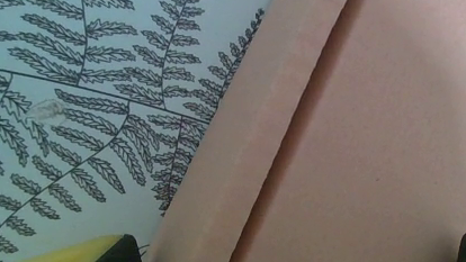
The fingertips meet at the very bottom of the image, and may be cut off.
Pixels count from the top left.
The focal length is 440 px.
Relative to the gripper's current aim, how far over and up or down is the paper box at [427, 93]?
Right: 26 millimetres, up: 33 millimetres

